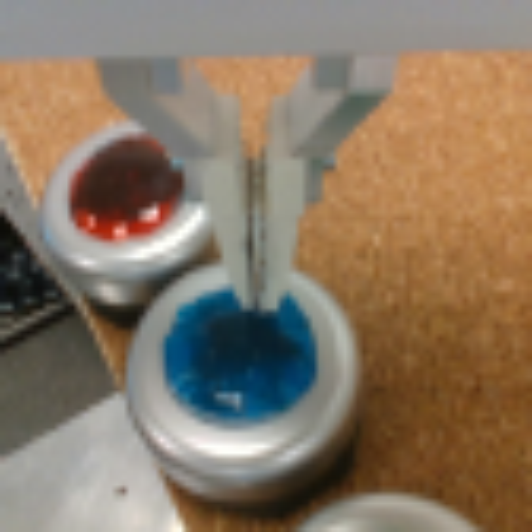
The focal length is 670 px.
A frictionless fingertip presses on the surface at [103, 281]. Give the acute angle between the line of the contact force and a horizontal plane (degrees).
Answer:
13
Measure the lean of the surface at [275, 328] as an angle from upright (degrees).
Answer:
77
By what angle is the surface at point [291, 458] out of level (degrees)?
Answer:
51
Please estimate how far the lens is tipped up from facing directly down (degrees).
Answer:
33
